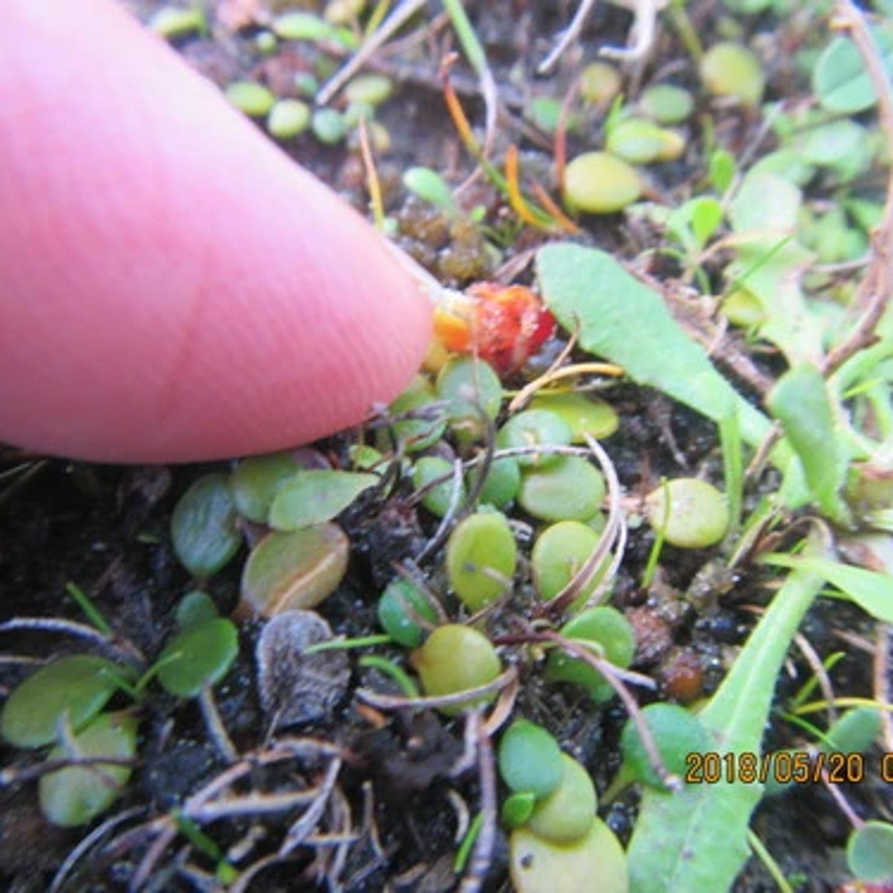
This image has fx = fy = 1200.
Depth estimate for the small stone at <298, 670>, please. Approximately 5.1 cm
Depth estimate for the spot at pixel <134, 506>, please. Approximately 5.6 cm
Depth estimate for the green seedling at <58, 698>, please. Approximately 5.0 cm
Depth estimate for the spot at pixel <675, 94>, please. Approximately 7.5 cm
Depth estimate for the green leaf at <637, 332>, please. Approximately 6.1 cm
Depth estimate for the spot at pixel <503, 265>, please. Approximately 6.7 cm
